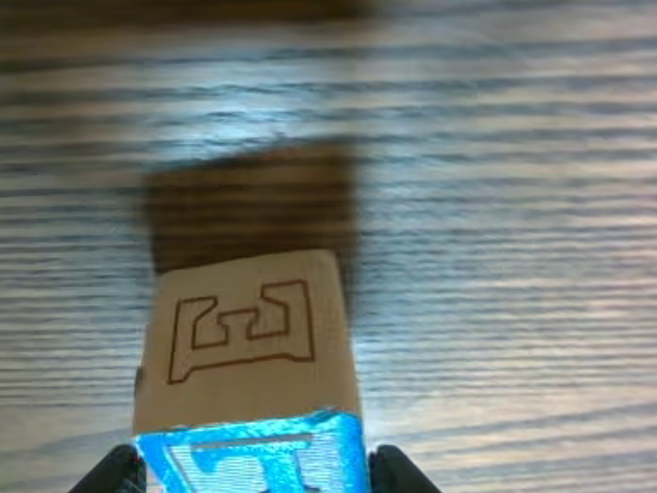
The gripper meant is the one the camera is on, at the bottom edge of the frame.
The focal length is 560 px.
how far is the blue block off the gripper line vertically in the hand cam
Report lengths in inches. Up: 0.5 inches
